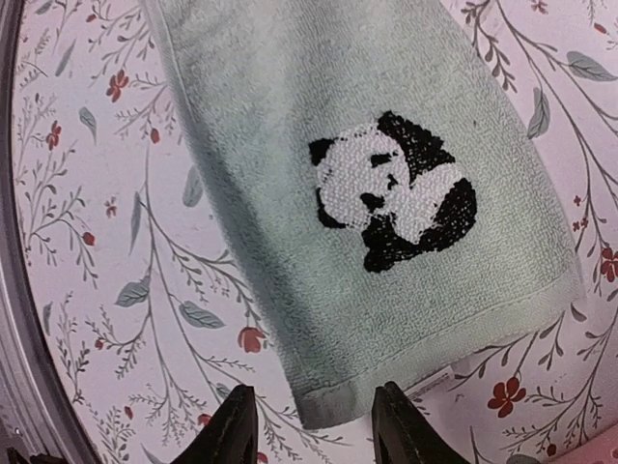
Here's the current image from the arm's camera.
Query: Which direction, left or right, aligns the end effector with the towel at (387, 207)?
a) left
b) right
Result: b) right
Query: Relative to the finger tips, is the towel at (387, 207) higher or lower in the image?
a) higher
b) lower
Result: a) higher
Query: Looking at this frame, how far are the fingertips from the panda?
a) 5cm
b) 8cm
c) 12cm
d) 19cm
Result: b) 8cm
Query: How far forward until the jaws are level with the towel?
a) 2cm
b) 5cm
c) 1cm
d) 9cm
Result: b) 5cm
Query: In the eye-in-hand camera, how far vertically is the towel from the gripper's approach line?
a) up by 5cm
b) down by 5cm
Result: a) up by 5cm
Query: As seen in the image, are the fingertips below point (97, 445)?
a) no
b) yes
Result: a) no
